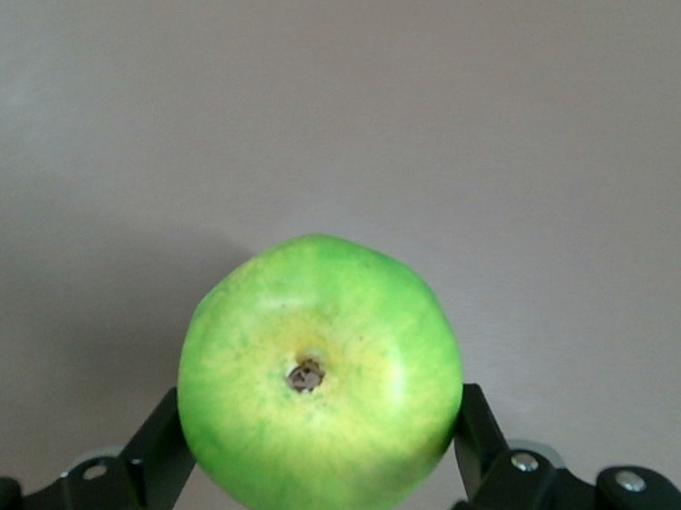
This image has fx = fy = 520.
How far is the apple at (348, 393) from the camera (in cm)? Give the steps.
Actual size ≈ 7.2 cm
Opposite edges: (187, 336), (452, 430)
Apparent size = sqrt((452 - 187)^2 + (430 - 336)^2) = 281 px
Depth = focal length * actual size / apparent size = 520 * 7.2 / 281 = 13.3 cm
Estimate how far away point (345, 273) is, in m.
0.130
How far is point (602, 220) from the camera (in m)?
0.302
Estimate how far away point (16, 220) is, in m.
0.256
